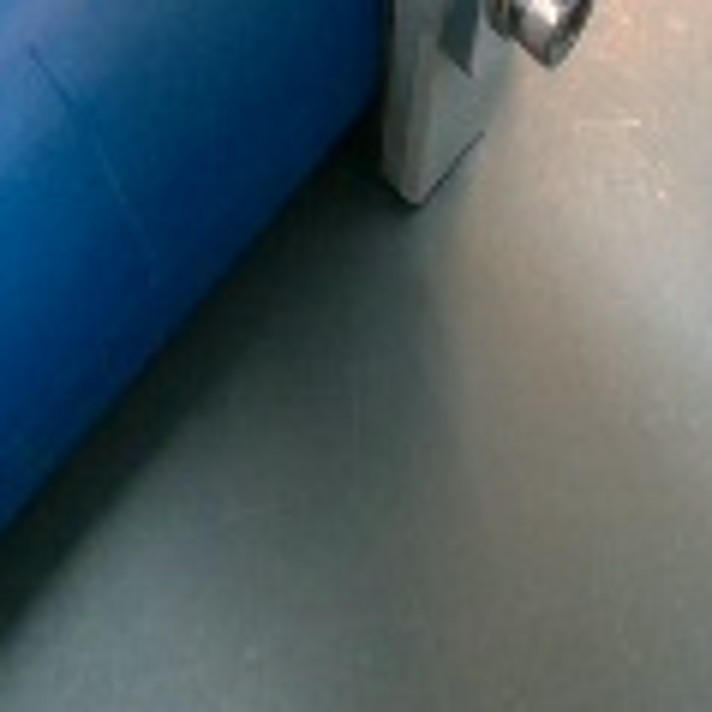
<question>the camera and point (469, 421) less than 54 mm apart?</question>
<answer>no</answer>
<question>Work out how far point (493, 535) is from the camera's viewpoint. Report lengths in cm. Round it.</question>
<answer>12 cm</answer>
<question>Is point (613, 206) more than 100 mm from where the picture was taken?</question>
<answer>yes</answer>
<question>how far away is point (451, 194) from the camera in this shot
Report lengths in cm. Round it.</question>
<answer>14 cm</answer>
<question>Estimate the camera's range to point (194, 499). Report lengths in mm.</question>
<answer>122 mm</answer>
